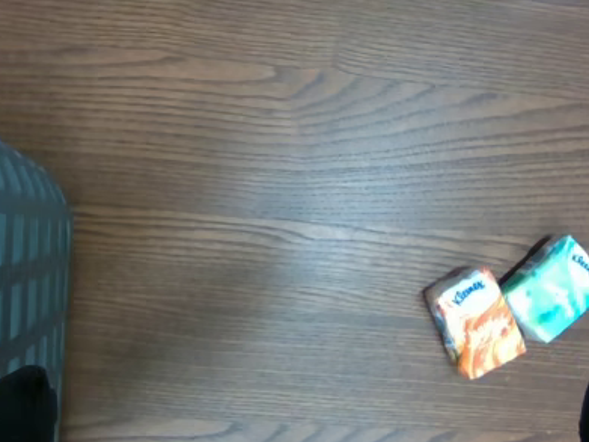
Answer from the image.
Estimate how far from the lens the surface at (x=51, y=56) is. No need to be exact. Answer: 38 centimetres
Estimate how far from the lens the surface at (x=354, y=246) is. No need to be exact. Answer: 40 centimetres
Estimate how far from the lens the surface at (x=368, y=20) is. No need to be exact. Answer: 40 centimetres
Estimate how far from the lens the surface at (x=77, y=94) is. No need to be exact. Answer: 38 centimetres
